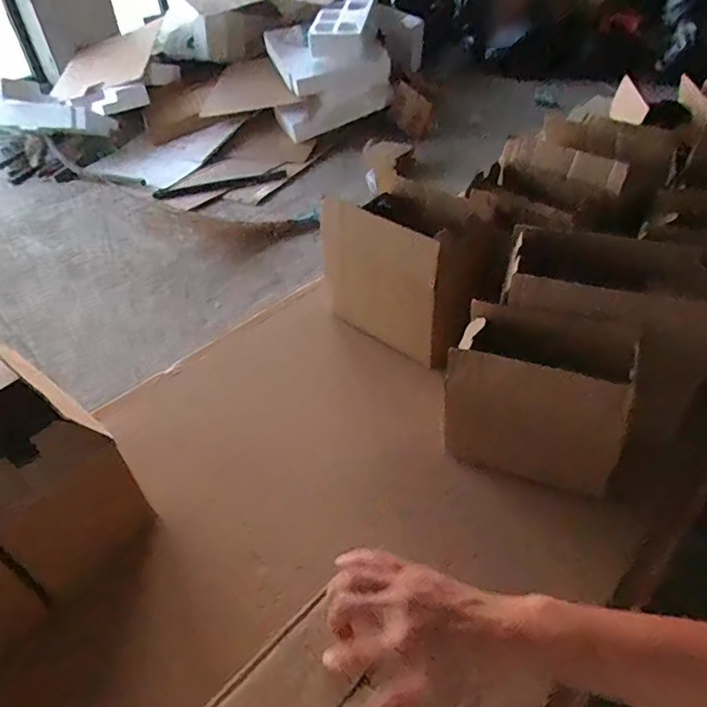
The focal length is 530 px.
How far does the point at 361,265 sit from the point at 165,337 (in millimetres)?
1486

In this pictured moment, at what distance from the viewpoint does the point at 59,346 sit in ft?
7.120

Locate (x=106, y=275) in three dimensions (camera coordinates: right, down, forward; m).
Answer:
(-1.136, -0.359, 2.417)

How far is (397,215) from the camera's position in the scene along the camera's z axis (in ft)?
2.699

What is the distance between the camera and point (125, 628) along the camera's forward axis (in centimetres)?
61.8

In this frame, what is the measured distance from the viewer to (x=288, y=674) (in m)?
0.376

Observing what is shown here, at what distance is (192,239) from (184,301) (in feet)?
1.303

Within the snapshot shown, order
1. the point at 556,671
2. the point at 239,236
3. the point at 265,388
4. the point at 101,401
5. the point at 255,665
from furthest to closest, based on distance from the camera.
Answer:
the point at 239,236
the point at 101,401
the point at 265,388
the point at 255,665
the point at 556,671

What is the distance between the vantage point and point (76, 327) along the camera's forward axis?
2229 millimetres

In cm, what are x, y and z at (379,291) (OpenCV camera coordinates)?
(4.0, -9.5, 80.7)

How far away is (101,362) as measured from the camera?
2.063 metres

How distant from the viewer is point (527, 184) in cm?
94.6

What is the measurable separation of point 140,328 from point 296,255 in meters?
0.774

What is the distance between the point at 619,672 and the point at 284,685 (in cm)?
22.1

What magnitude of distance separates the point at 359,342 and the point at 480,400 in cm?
25.5

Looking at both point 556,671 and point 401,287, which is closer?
point 556,671

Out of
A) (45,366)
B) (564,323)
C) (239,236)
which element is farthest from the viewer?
(239,236)

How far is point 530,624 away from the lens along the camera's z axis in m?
0.335

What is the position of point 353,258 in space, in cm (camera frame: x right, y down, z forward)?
(-0.1, -14.5, 80.1)

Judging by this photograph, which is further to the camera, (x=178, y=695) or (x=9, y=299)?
(x=9, y=299)

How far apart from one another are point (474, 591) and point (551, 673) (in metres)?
0.066

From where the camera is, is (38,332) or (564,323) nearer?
(564,323)

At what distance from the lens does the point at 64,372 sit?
6.792ft
